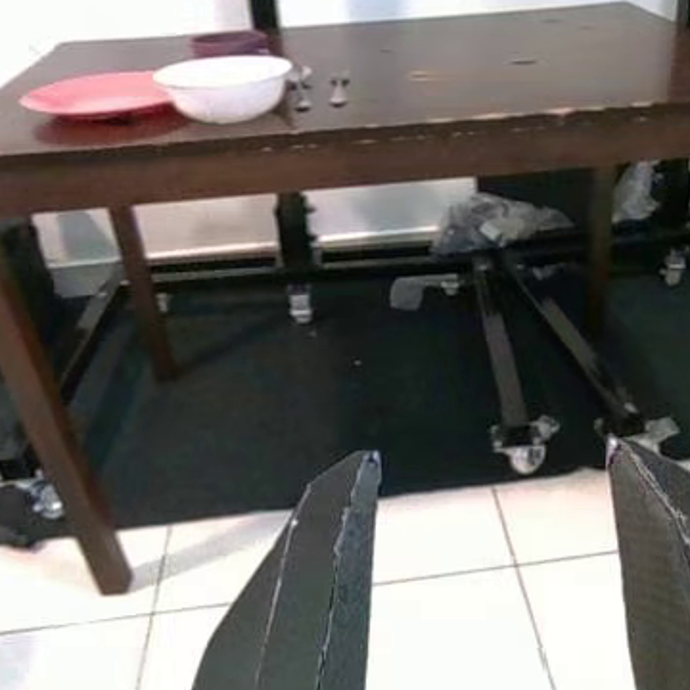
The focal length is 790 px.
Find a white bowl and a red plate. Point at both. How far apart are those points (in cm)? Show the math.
White bowl: at (227, 89), depth ~ 80.2 cm
Red plate: at (104, 94), depth ~ 92.8 cm
Offset in the image plane ~ 18.4 cm
Depth offset = 92.8 - 80.2 = 12.6 cm
Total distance = sqrt(offset in the image plane**2 + depth offset**2) = sqrt(18.4**2 + 12.6**2) = 22.3 cm
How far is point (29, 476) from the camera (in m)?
1.17
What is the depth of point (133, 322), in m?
1.69
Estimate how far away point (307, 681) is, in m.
0.07
